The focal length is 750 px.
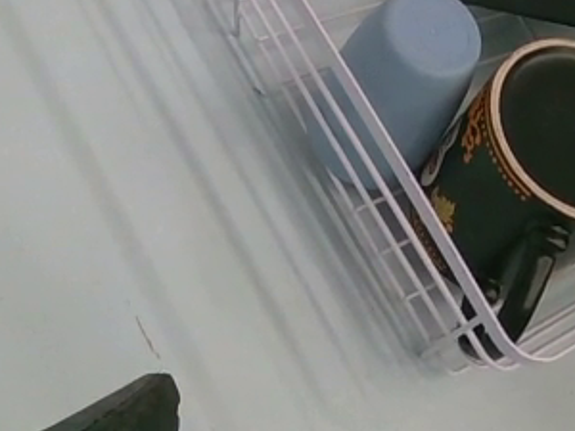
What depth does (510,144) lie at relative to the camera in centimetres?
34.0

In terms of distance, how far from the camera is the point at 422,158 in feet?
1.318

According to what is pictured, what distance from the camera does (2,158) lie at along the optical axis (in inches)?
16.42

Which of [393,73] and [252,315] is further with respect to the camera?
[252,315]

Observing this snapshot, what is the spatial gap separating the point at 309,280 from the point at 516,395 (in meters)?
0.142

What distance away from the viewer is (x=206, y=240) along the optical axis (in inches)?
16.65

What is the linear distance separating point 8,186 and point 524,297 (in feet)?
0.875

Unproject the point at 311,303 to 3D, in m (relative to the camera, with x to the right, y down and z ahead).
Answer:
(0.014, 0.050, 0.421)

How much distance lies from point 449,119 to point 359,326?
126mm

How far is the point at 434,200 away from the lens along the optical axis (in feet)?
1.314

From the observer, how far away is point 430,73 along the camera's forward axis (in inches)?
13.71

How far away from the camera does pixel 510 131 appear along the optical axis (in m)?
0.343

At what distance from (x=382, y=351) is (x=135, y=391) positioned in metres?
0.297

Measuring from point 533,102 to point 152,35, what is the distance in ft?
0.760

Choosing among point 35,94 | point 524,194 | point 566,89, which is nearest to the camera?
point 524,194

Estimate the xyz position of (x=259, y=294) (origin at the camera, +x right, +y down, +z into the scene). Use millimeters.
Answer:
(-14, 44, 417)

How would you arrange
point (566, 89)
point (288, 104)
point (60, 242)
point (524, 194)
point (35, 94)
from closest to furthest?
point (524, 194)
point (566, 89)
point (60, 242)
point (35, 94)
point (288, 104)

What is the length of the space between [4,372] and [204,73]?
0.203 metres

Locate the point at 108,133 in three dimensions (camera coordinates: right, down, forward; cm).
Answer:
(-9.6, -4.4, 43.6)

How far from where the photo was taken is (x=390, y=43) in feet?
1.150

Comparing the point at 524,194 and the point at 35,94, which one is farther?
the point at 35,94

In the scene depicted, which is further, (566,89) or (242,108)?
(242,108)

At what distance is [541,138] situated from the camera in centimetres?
34.7
